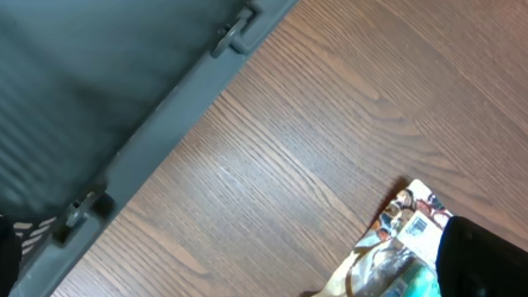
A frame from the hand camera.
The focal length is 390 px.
With respect to the gripper tips, the lateral displacement of the snack bag at (385,264) is 8 in to the right.
Projected onto the approach axis, the distance from the fingertips to the snack bag at (385,264) comes to 10 in.
As shown by the wrist cam, the gripper reaches the snack bag at (385,264) in aim by moving down.
